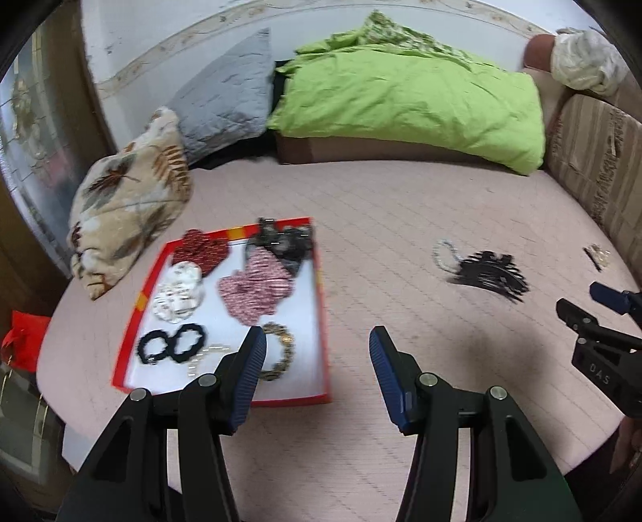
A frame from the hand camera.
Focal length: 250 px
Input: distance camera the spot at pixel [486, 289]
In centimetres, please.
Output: 27.3 centimetres
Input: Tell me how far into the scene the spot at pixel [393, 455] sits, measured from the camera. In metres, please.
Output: 0.164 metres
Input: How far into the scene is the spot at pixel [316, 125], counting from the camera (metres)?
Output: 0.490 metres
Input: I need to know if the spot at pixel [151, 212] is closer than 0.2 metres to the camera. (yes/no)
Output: no
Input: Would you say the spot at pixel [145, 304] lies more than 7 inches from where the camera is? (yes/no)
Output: yes
